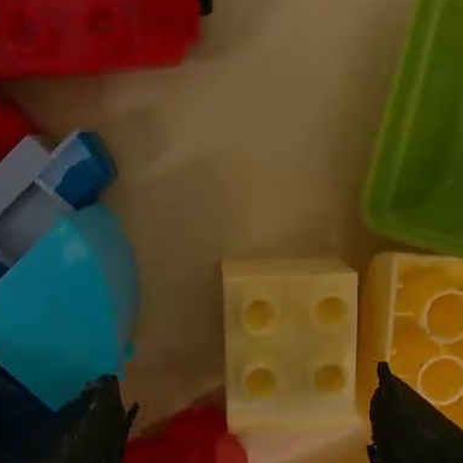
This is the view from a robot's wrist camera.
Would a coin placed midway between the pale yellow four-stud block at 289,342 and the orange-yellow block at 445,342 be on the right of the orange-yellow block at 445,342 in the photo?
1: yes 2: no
2
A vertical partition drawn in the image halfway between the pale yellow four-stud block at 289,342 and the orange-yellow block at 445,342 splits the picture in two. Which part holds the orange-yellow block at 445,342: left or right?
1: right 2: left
1
